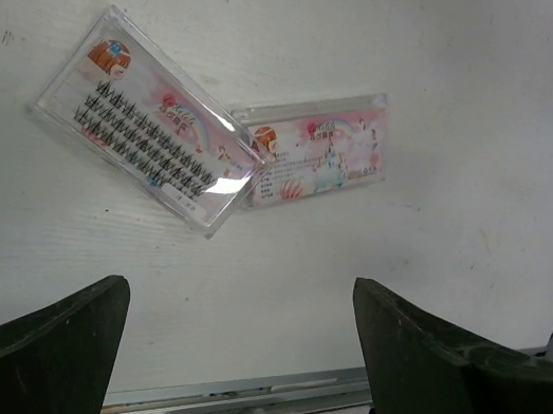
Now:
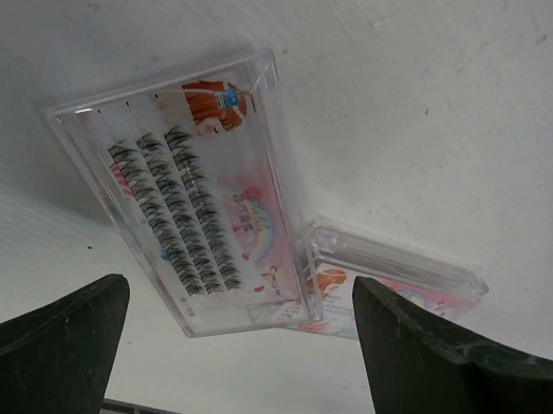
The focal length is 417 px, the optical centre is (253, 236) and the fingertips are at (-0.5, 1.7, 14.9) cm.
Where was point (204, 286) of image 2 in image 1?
[193, 193]
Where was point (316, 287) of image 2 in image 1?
[263, 150]
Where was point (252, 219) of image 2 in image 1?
[181, 118]
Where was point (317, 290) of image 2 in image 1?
[266, 152]
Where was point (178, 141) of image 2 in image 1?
[107, 90]
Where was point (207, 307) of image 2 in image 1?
[209, 210]
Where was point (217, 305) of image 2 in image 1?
[213, 205]
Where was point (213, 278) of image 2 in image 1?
[192, 182]
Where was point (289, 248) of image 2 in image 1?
[219, 126]
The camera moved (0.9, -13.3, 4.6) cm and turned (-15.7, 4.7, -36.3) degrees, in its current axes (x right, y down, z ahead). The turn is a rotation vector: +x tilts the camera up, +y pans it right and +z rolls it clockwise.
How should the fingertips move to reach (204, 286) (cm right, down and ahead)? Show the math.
In image 1: (193, 193)
Lens distortion: small
Without the rotation = (193, 193) rotated by (15.7, -4.7, 36.3) degrees = (232, 36)
Parallax in y = 36 − 286 = -250 px
Pixels from centre = 36 − 236 = -200 px
Depth = (focal length × move down − pixels from centre × move ahead) ÷ parallax = (417 × (-13.3) − (-200) × 4.6) ÷ (-250) = (-5546.1 − (-920)) ÷ (-250) = -4626.1 ÷ (-250) = 18.5 cm
Right of the camera = (x − centre x) × depth ÷ focal length = (204 − 253) × 18.5 ÷ 417 = -2.2 cm
Down from the camera = (y − centre y) × depth ÷ focal length = (286 − 236) × 18.5 ÷ 417 = 2.2 cm
From the fingertips = (right, down, depth) − fingertips = (-2.2, 2.2, 18.5) − (-0.5, 1.7, 14.9) = (-1.7, 0.5, 3.6) cm
Between the fingers? no
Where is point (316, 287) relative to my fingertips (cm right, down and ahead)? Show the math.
In image 1: (263, 150)
Lens distortion: small
Without the rotation = (263, 150) rotated by (15.7, -4.7, 36.3) degrees = (321, 44)
Parallax in y = 44 − 287 = -243 px
Pixels from centre = 44 − 236 = -192 px
Depth = (focal length × move down − pixels from centre × move ahead) ÷ parallax = (417 × (-13.3) − (-192) × 4.6) ÷ (-243) = (-5546.1 − (-883.2)) ÷ (-243) = -4662.9 ÷ (-243) = 19.2 cm
Right of the camera = (x − centre x) × depth ÷ focal length = (316 − 253) × 19.2 ÷ 417 = 2.9 cm
Down from the camera = (y − centre y) × depth ÷ focal length = (287 − 236) × 19.2 ÷ 417 = 2.3 cm
From the fingertips = (right, down, depth) − fingertips = (2.9, 2.3, 19.2) − (-0.5, 1.7, 14.9) = (3.4, 0.6, 4.3) cm
Between the fingers? no
